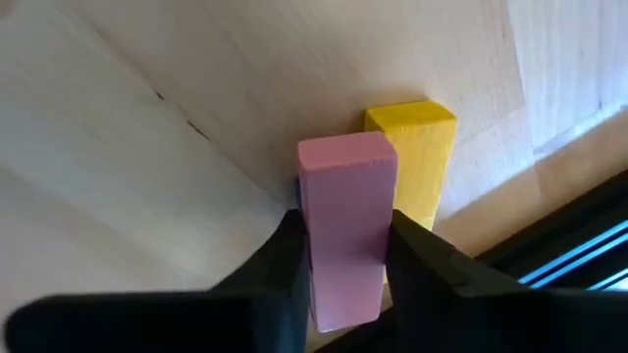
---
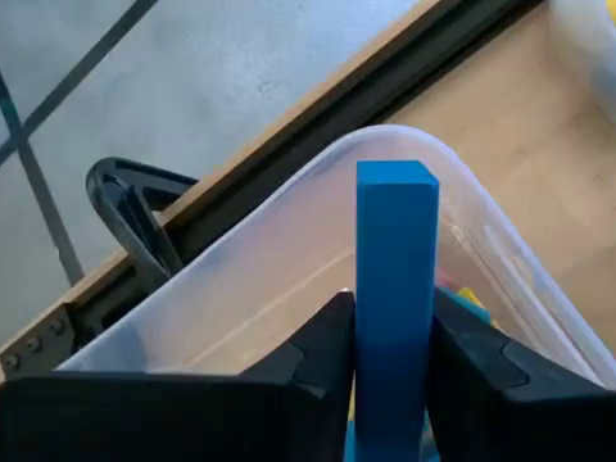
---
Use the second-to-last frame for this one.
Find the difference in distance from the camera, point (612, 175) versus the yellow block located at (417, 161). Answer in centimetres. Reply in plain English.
The gap is 5.4 centimetres.
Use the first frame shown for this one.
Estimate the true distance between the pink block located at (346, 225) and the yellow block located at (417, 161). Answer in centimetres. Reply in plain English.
They're about 3.1 centimetres apart.
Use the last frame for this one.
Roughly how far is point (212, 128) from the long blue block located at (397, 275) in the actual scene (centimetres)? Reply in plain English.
Around 127.4 centimetres, point to point.
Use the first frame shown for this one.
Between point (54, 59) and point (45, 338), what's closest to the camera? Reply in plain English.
Point (45, 338) is nearer the lens.
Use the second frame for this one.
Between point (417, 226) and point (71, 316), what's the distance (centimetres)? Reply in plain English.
The distance is about 22.8 centimetres.
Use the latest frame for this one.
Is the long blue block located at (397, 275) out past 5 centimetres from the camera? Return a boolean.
True
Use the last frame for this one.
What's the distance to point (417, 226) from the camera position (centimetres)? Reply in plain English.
Looks like 7.3 centimetres.
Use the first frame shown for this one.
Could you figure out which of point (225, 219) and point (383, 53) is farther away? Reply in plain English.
That would be point (225, 219).
